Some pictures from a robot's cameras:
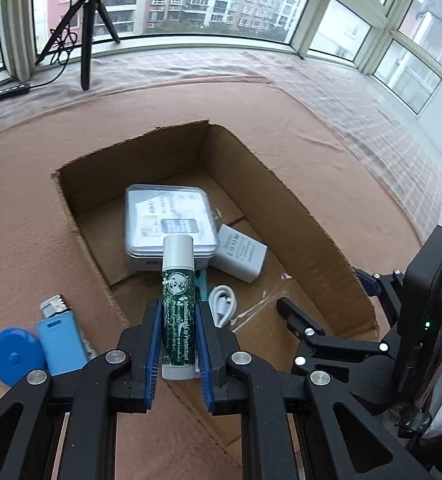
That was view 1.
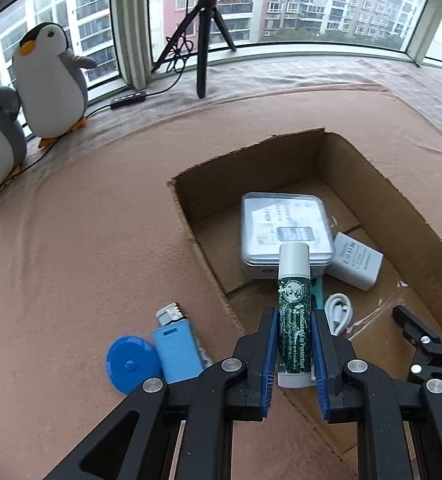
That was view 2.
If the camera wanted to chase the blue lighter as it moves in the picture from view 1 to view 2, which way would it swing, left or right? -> right
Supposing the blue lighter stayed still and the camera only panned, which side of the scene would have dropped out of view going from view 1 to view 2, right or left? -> right
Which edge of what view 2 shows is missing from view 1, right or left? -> left
